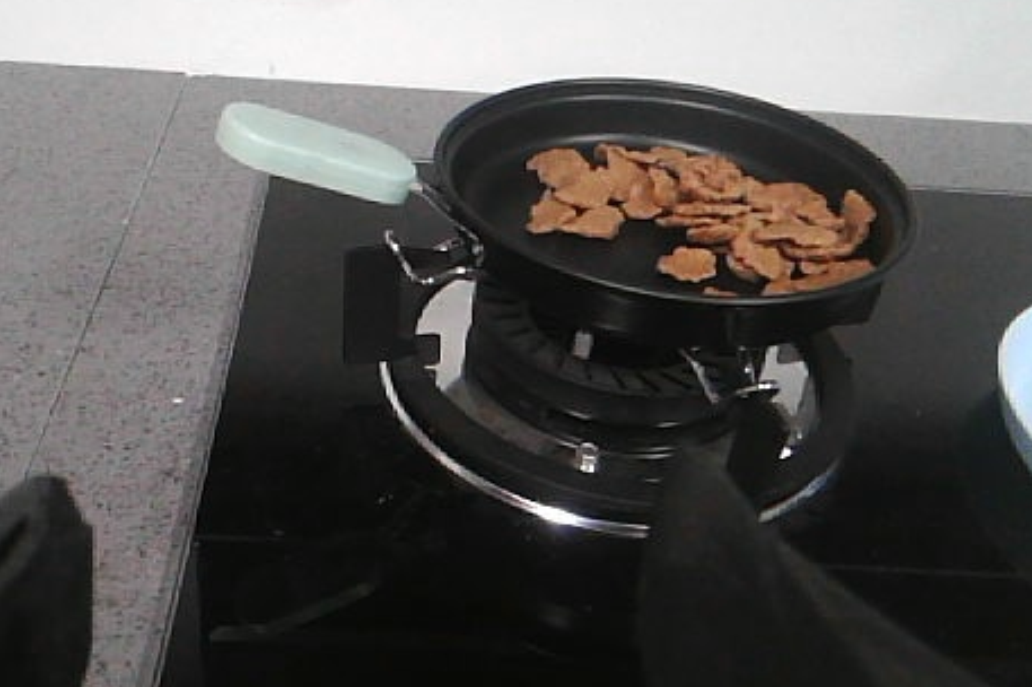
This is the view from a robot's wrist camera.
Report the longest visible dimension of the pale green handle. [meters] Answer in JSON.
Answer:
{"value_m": 0.064}
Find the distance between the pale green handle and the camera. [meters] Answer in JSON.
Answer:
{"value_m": 0.330}
